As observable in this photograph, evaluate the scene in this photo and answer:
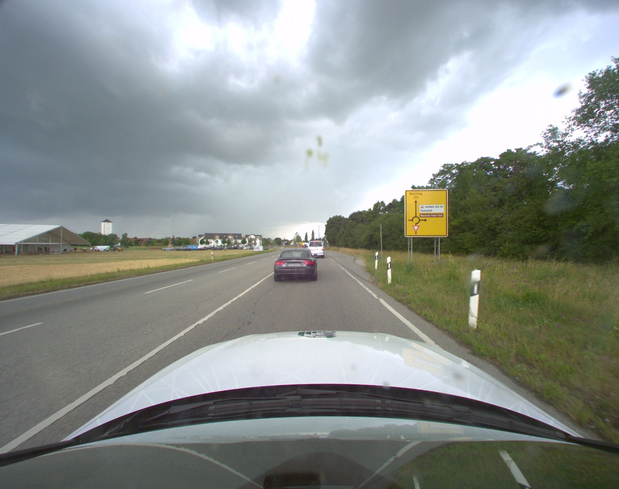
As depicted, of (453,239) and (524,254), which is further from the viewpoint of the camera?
(453,239)

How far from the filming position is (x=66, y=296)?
7.74 m

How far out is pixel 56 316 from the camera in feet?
17.4

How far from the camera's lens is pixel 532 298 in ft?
18.0

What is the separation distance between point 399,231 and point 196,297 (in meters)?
28.3

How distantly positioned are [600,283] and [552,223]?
30.5 feet

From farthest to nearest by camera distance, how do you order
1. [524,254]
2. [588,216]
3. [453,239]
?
[453,239]
[524,254]
[588,216]

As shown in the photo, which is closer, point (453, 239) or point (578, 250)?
point (578, 250)

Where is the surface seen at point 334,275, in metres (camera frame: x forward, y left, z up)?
(11.16, -0.99, -1.56)

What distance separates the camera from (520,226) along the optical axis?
587 inches

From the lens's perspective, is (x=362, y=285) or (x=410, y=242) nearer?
(x=362, y=285)

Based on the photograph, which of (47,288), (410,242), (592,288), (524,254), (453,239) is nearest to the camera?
(592,288)

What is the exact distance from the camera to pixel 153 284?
9.75 metres

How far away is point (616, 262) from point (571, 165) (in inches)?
208

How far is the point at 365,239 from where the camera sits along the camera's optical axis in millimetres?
44387

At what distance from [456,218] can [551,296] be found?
18.7 meters

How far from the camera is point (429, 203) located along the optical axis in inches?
564

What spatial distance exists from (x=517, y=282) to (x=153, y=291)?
1202 centimetres

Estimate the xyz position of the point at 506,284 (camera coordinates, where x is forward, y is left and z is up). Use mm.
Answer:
(6514, -5427, -1158)

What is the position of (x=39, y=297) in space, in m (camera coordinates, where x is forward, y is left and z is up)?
(7.74, 9.17, -1.78)

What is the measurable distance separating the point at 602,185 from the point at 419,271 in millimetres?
7238

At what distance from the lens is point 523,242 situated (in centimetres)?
1481

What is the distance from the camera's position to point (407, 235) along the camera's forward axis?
1650 cm
